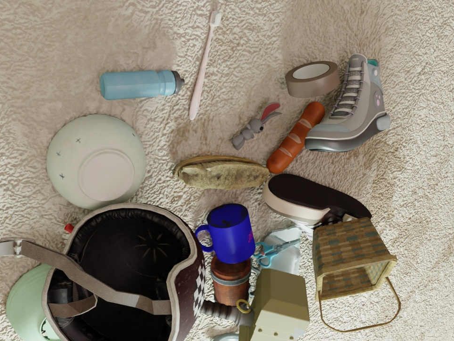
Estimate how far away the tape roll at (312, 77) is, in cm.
78.1
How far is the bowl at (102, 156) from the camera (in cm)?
66.6
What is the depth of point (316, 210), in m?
0.85
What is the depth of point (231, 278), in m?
0.84
